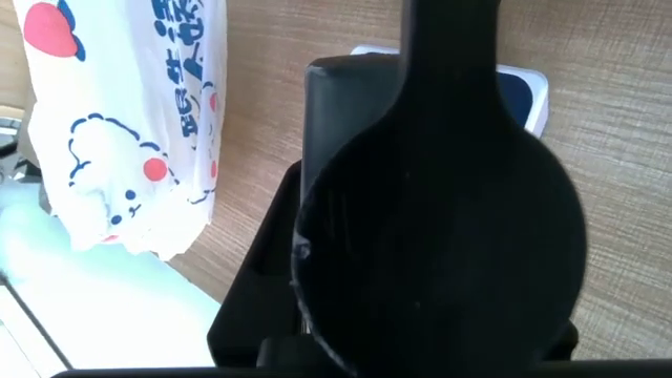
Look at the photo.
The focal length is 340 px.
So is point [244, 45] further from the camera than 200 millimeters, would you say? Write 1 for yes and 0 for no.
1
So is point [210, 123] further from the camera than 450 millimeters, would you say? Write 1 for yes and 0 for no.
0
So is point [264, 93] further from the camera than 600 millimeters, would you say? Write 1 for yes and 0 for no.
0
